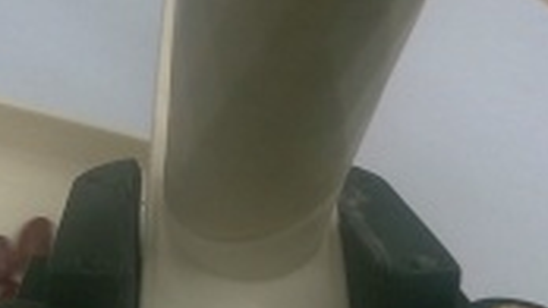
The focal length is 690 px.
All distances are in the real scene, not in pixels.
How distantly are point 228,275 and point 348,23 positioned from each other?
37 millimetres

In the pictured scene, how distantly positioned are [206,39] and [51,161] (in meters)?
0.135

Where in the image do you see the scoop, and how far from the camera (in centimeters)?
[297,51], 6.8 centimeters

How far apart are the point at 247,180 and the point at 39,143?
12.6cm

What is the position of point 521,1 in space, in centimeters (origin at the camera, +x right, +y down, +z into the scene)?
(11.2, -6.9, 34.4)

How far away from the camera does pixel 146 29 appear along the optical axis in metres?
0.246

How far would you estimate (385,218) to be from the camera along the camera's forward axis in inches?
3.63

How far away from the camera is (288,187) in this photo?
0.083 metres

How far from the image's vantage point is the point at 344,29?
67 millimetres

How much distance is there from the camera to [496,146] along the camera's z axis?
0.268 meters

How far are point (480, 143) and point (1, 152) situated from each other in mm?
170

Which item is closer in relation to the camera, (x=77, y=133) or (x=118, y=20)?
(x=77, y=133)

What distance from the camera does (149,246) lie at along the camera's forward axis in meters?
0.089

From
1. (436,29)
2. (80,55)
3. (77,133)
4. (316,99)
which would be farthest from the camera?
(436,29)

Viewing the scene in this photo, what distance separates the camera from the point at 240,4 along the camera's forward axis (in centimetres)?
6.6

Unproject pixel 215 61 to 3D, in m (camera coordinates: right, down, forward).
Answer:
(-0.006, -0.009, 0.071)

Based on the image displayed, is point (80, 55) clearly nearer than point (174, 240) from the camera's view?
No

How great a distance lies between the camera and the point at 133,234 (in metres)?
0.088
